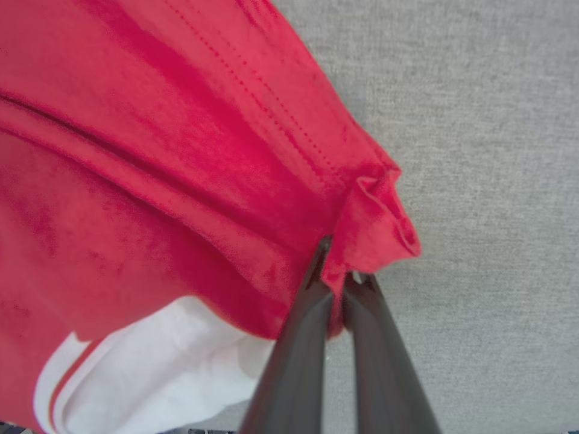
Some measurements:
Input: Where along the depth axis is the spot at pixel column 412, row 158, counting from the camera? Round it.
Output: 10 cm.
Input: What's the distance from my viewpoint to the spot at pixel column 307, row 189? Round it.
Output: 11 cm.
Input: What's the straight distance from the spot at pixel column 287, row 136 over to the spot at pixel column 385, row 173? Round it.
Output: 4 cm.
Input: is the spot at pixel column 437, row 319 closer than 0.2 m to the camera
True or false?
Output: True.
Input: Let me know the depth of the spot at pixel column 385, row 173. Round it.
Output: 10 cm.
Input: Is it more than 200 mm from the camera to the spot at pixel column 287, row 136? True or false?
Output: False.
